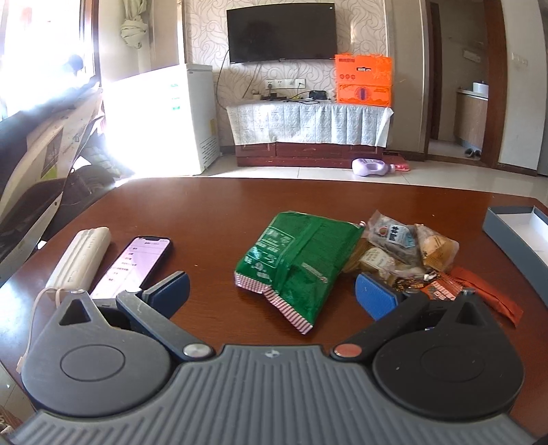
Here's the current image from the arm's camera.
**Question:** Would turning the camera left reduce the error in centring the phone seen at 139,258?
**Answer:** yes

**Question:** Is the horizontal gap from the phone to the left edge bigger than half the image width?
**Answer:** no

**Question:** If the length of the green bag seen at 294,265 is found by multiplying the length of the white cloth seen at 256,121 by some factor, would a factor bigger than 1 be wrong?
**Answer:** yes

